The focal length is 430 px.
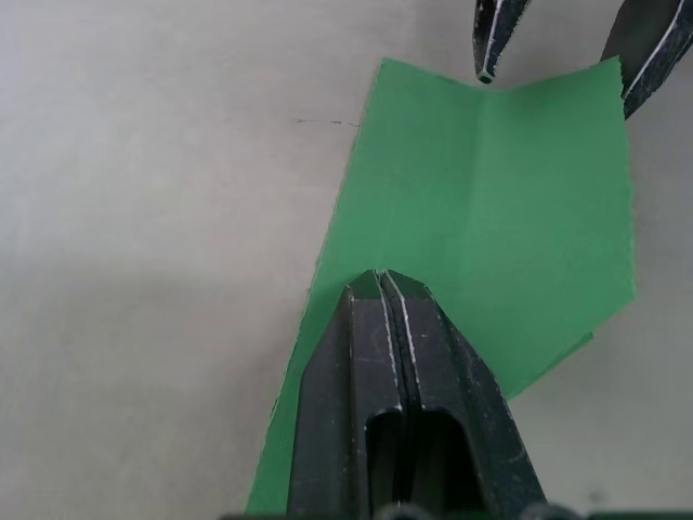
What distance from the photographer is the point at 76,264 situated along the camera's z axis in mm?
104

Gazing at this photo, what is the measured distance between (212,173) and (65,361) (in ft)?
0.193

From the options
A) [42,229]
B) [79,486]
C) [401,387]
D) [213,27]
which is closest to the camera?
[401,387]

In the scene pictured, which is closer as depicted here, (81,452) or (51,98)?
(81,452)

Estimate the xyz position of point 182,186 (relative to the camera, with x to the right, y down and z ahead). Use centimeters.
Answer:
(-4.5, -2.0, 11.7)

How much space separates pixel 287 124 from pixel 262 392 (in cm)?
7.9

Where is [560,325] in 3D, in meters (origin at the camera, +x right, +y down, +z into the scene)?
(0.047, 0.015, 0.093)

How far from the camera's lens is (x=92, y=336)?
0.097 metres

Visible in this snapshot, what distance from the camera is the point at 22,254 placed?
0.103m

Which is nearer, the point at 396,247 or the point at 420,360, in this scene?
the point at 420,360

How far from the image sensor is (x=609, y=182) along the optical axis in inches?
4.22

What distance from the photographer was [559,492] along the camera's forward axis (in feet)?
0.310

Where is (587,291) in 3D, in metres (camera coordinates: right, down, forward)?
(0.054, 0.007, 0.095)

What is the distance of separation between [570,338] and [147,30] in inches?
6.15

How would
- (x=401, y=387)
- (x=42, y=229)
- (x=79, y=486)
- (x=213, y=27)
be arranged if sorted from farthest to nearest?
1. (x=213, y=27)
2. (x=42, y=229)
3. (x=79, y=486)
4. (x=401, y=387)

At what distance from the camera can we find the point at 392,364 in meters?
0.063

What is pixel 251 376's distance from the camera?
9.7cm

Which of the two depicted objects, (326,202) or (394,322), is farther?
(326,202)

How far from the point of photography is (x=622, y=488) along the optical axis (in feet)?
0.318

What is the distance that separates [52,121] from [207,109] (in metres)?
0.043

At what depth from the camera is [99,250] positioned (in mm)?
106

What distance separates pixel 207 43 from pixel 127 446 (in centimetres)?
12.3

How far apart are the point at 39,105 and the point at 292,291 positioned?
0.094m
